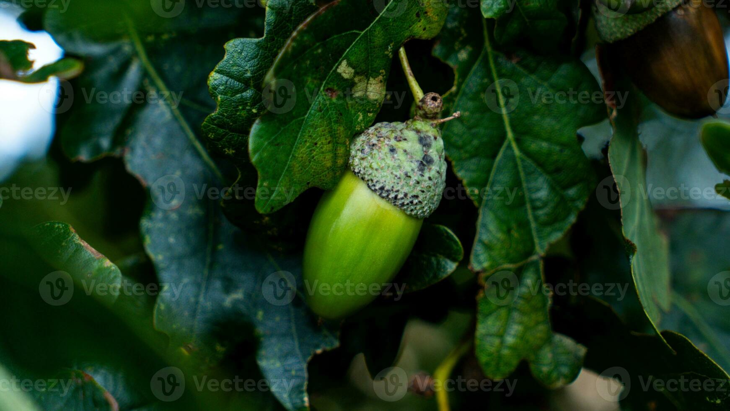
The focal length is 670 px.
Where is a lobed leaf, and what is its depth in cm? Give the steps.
Position in the image: (638, 206)
Edges: (601, 59), (658, 326)
Apparent span = √((658 − 601)² + (326 − 59)²) = 273 px
Physical span ≈ 4.1 cm
Depth = focal length × physical span / apparent span = 670 × 4.1 / 273 = 10.1 cm
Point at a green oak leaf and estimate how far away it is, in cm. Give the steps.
Position in the image: (517, 141)
Edges: (477, 14), (534, 255)
Apparent span = √((534 − 477)² + (255 − 14)²) = 248 px
Physical span ≈ 3.6 cm
Depth = focal length × physical span / apparent span = 670 × 3.6 / 248 = 9.7 cm
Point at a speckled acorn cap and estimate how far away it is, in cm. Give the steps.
Position in the image: (404, 160)
Edges: (398, 206), (424, 95)
Apparent span = √((424 − 398)² + (206 − 95)²) = 114 px
Physical span ≈ 1.5 cm
Depth = focal length × physical span / apparent span = 670 × 1.5 / 114 = 8.8 cm
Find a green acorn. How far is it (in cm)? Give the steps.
Position in the image: (374, 211)
Edges: (319, 314), (437, 95)
Apparent span = √((437 − 319)² + (314 − 95)²) = 249 px
Physical span ≈ 3.2 cm
Depth = focal length × physical span / apparent span = 670 × 3.2 / 249 = 8.6 cm
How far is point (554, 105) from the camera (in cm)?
9.7
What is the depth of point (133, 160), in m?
0.10
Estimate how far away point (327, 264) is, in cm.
8.6
